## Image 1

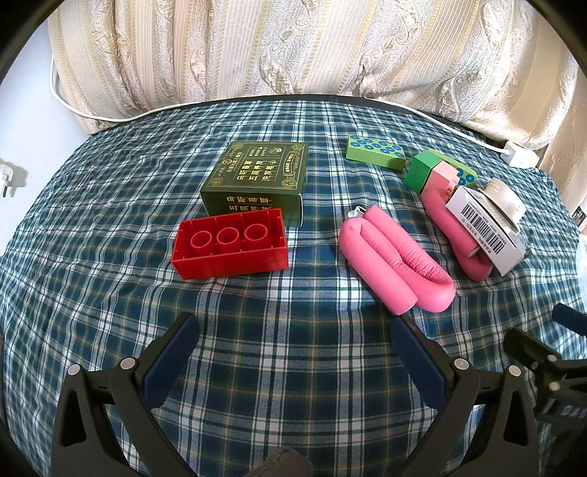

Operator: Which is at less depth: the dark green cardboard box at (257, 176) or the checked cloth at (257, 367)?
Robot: checked cloth
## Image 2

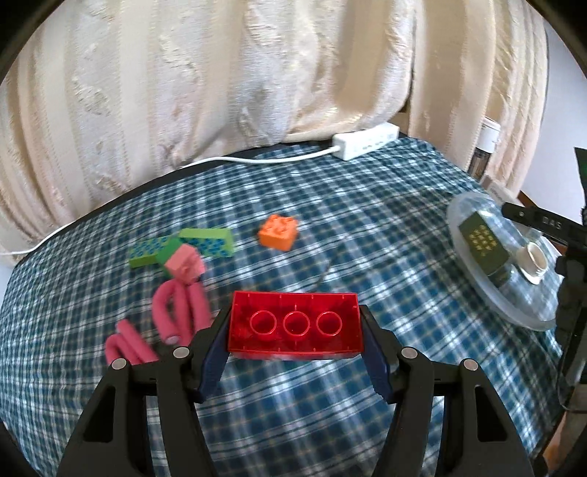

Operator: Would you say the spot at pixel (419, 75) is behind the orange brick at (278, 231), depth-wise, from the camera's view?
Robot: yep
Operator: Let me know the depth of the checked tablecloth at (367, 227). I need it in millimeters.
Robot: 266
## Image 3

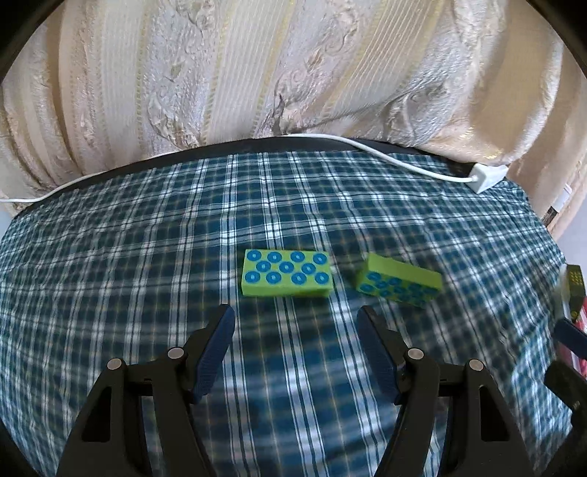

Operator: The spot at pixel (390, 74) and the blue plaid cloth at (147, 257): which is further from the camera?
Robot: spot at pixel (390, 74)
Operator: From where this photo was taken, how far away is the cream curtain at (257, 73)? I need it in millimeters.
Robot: 220
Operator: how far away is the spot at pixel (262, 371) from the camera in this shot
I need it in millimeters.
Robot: 124
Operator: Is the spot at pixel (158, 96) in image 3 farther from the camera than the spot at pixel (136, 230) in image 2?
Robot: nope
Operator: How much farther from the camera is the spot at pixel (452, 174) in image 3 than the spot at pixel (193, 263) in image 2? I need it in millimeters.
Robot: 96
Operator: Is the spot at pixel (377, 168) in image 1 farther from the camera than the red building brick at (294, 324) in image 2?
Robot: yep
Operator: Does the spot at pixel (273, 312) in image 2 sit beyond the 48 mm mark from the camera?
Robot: yep
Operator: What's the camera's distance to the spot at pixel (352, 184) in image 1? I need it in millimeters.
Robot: 187
